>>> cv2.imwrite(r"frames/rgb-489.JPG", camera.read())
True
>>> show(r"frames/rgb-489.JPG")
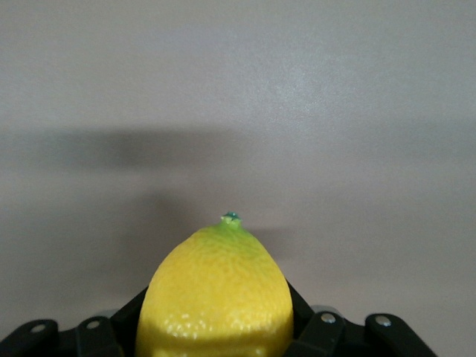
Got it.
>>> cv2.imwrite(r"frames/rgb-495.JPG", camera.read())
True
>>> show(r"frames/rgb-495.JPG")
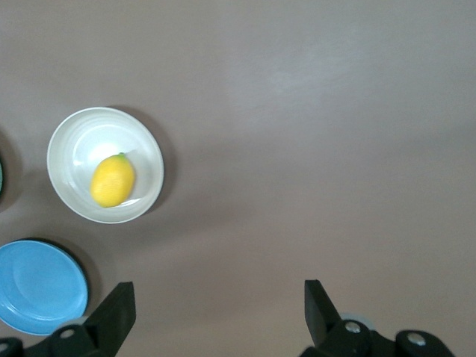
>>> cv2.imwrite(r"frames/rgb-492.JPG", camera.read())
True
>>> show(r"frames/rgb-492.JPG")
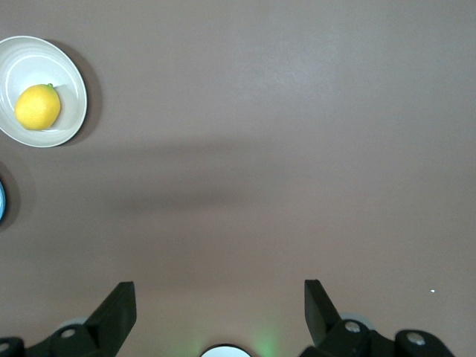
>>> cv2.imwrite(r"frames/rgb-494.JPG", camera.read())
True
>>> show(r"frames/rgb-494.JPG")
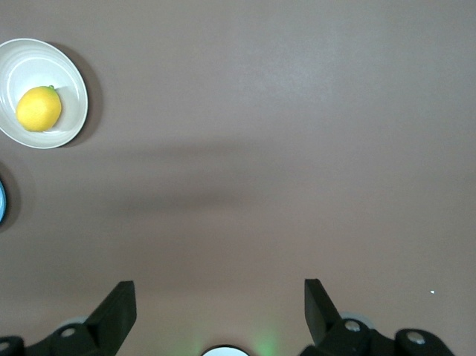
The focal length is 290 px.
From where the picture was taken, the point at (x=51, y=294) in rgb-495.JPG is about 54.5 cm away.
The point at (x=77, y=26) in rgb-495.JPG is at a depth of 46.8 cm.
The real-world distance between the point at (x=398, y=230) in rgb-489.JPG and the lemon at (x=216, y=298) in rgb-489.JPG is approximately 20.5 cm.
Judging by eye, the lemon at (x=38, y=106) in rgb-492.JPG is 49.2 cm from the camera.
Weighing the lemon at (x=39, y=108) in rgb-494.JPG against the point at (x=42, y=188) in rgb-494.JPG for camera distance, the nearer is the lemon at (x=39, y=108) in rgb-494.JPG.
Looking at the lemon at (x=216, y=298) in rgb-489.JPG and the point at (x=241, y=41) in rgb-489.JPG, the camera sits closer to the lemon at (x=216, y=298) in rgb-489.JPG.
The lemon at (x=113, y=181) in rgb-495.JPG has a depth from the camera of 44.5 cm.
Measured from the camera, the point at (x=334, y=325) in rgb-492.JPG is 11.0 cm away.
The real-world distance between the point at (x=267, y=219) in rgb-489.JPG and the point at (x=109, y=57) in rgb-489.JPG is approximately 16.9 cm.
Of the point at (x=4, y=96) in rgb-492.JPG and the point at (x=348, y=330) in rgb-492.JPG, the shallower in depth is the point at (x=348, y=330) in rgb-492.JPG.
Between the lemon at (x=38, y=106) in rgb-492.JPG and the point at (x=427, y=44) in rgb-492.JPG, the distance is 69.2 cm.
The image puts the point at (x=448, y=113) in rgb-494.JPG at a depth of 53.8 cm.
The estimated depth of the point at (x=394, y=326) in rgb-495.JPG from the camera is 53.8 cm.
